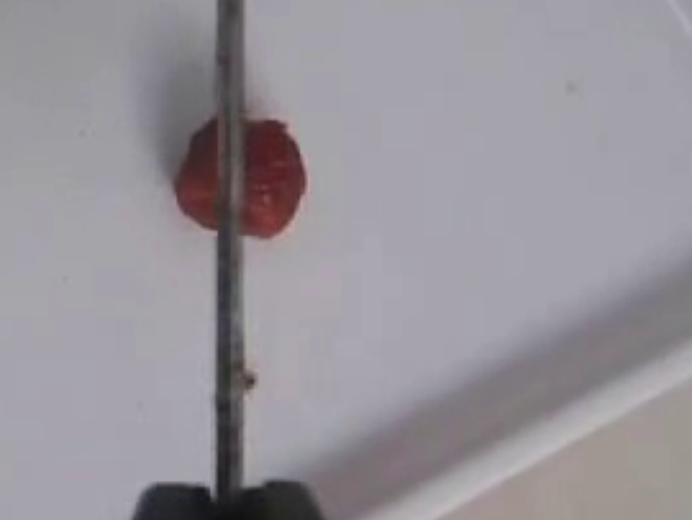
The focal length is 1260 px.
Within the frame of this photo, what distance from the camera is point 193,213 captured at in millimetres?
242

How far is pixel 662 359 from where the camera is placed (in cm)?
25.3

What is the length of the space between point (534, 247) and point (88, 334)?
0.092m

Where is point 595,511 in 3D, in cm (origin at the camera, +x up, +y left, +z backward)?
(-4.8, -4.7, -24.9)

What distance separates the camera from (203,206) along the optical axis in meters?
0.240

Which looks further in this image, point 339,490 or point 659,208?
point 659,208

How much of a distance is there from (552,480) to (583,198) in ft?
0.191

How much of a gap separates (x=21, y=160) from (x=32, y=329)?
3.5 centimetres

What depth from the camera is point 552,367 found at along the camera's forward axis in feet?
0.833

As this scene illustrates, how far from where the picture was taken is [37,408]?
0.234 m

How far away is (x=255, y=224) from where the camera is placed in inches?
9.50

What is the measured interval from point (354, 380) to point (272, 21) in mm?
79

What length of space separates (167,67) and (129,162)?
23mm

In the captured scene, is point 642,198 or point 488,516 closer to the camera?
point 488,516

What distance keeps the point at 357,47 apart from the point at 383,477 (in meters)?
0.091

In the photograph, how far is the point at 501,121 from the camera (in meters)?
0.269

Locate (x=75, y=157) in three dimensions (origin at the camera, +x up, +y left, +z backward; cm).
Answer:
(2.1, 5.4, -25.0)

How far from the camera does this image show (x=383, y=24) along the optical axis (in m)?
0.271

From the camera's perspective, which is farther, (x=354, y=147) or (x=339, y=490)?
(x=354, y=147)

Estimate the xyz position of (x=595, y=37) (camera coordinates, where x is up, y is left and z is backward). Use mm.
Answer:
(48, -53, -279)

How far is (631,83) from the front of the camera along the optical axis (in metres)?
0.277
